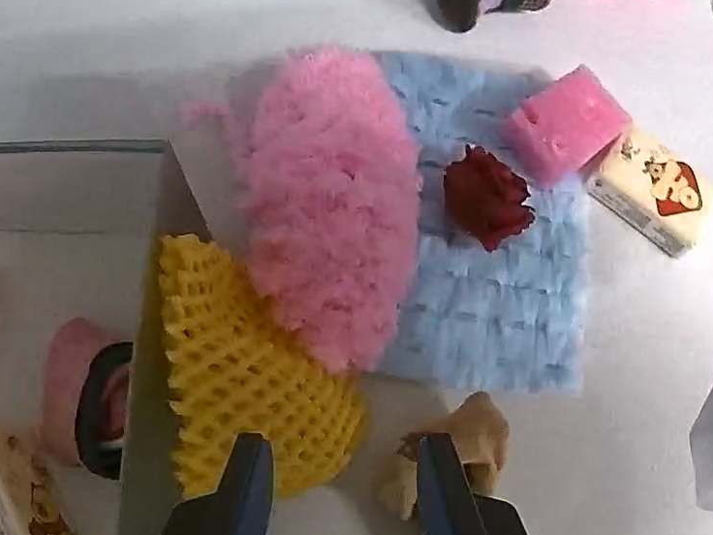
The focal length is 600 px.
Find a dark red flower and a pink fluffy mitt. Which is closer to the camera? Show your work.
Dark red flower: pixel (489, 195), depth: about 27.9 cm
Pink fluffy mitt: pixel (329, 207), depth: about 24.7 cm
Compare the depths: 24.7 < 27.9
Closer: pink fluffy mitt
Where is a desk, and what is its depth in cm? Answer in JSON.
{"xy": [676, 430], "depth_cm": 29.0}
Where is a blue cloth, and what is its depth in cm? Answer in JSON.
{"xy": [493, 295], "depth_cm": 30.6}
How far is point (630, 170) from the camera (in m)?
0.310
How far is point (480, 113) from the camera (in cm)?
33.4
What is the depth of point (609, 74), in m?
0.355
